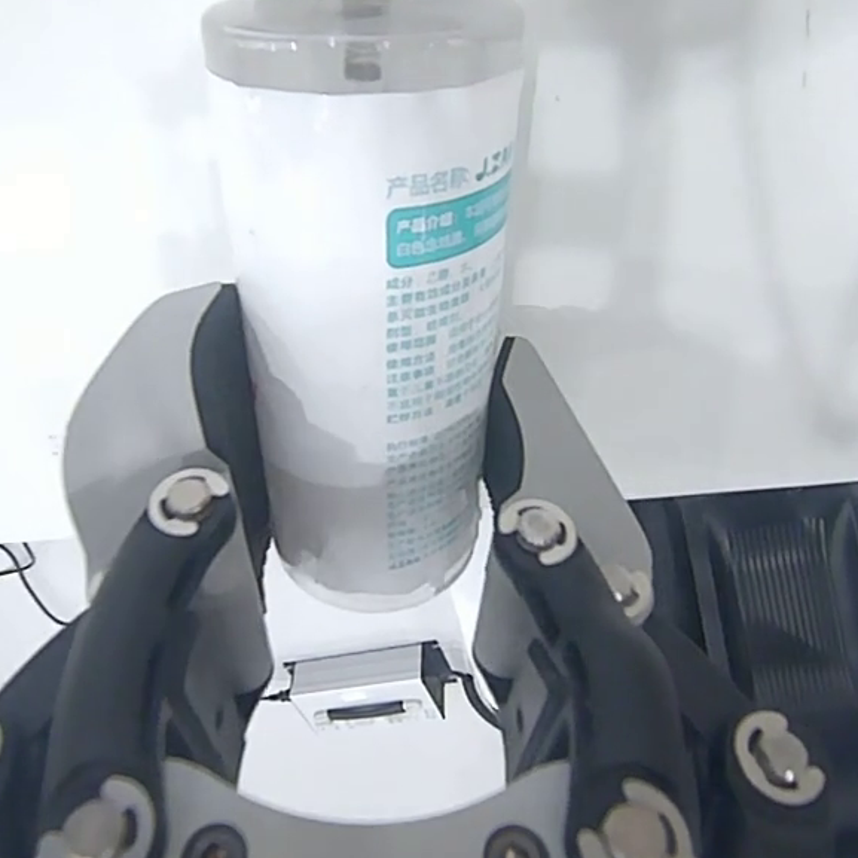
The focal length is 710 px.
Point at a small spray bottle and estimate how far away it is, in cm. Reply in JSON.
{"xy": [368, 82], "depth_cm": 7.5}
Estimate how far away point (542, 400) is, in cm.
11.3
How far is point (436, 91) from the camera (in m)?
0.077
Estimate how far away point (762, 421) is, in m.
0.140
